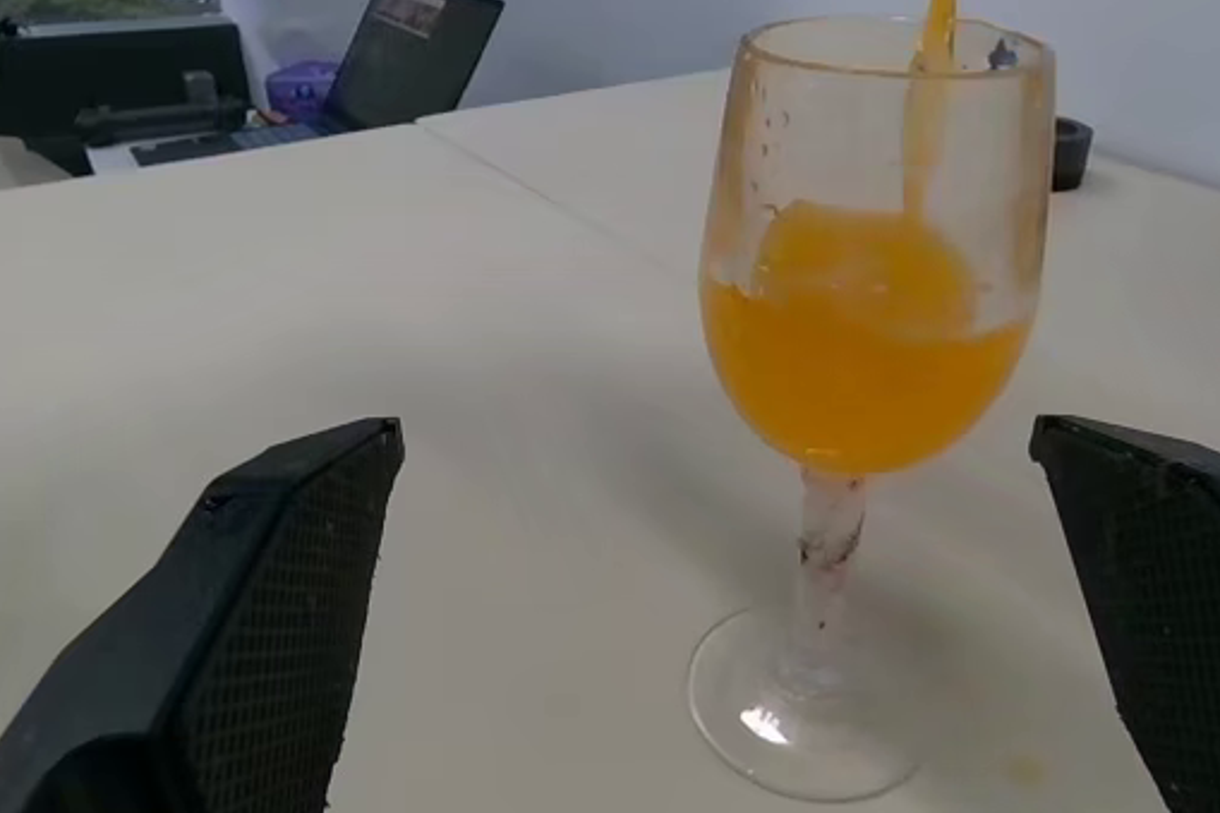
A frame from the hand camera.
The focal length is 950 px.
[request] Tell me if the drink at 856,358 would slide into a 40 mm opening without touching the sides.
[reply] no
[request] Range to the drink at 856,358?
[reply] approximately 7.0 in
